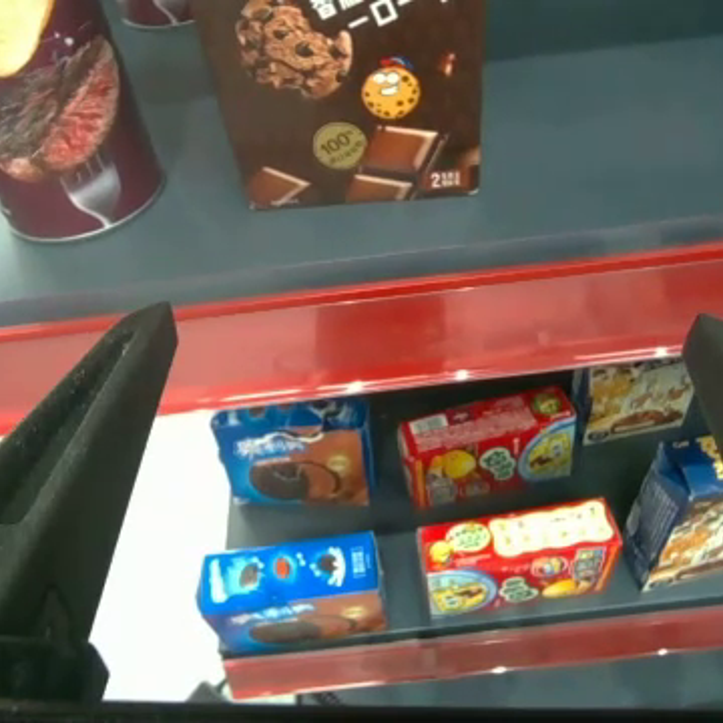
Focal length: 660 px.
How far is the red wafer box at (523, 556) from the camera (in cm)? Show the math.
Real size ≈ 14.2 cm
Endpoints: (425, 573), (621, 541)
Apparent size = √((621 - 425)² + (573 - 541)²) = 199 px
Depth = focal length · real size / apparent size = 660 · 14.2 / 199 = 47.1 cm
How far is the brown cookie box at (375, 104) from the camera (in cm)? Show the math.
Real size ≈ 8.4 cm
Endpoints: (221, 104), (480, 104)
Apparent size = 480 - 221 = 259 px
Depth = focal length · real size / apparent size = 660 · 8.4 / 259 = 21.4 cm
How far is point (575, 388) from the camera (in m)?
0.55
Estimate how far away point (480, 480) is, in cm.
55.1
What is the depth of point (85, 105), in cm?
22.0
